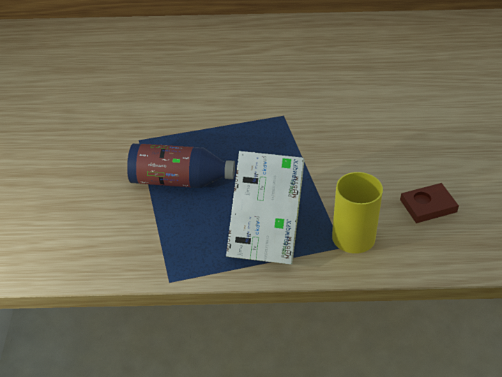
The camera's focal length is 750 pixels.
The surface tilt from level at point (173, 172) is 64°.
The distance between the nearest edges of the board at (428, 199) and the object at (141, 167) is 0.27 m.
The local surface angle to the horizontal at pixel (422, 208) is 0°.
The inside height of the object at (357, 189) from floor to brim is 0.10 m.
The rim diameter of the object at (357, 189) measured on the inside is 0.06 m.
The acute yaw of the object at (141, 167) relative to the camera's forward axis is 82°.
